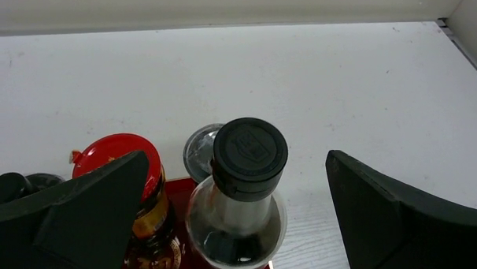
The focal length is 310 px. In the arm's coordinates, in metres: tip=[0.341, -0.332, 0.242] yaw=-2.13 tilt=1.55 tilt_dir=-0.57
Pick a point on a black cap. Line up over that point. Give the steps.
Black cap: at (249, 158)
Spot straight below the gripper: (235, 157)
Error right in the picture: about 0.004 m
Error up in the picture: about -0.013 m
Picture right, in the arm's axes = (cos(yaw), sin(yaw)) = (cos(-2.13), sin(-2.13)) = (-0.531, -0.848)
Picture up, in the arm's axes = (-sin(yaw), cos(yaw)) = (0.848, -0.531)
Move = error right * picture right + error up * picture up = 0.004 * (-0.531, -0.848) + (-0.013) * (0.848, -0.531) = (-0.013, 0.004) m
Goal = tip + move = (0.341, -0.332) + (-0.013, 0.004) = (0.328, -0.328) m
Length of the move = sqrt((-0.013)^2 + 0.004^2) = 0.014 m
Lined up before the move (within 0.02 m)? 0.014 < 0.02, so yes
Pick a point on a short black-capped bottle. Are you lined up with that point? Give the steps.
Short black-capped bottle: at (236, 215)
Spot straight below the gripper: (235, 157)
Error right in the picture: about 0.004 m
Error up in the picture: about -0.019 m
Picture right, in the arm's axes = (cos(yaw), sin(yaw)) = (cos(-2.13), sin(-2.13)) = (-0.531, -0.848)
Picture up, in the arm's axes = (-sin(yaw), cos(yaw)) = (0.848, -0.531)
Move = error right * picture right + error up * picture up = 0.004 * (-0.531, -0.848) + (-0.019) * (0.848, -0.531) = (-0.018, 0.007) m
Goal = tip + move = (0.341, -0.332) + (-0.018, 0.007) = (0.323, -0.325) m
Length of the move = sqrt((-0.018)^2 + 0.007^2) = 0.019 m
Lined up (within 0.02 m)? 0.019 < 0.02, so yes
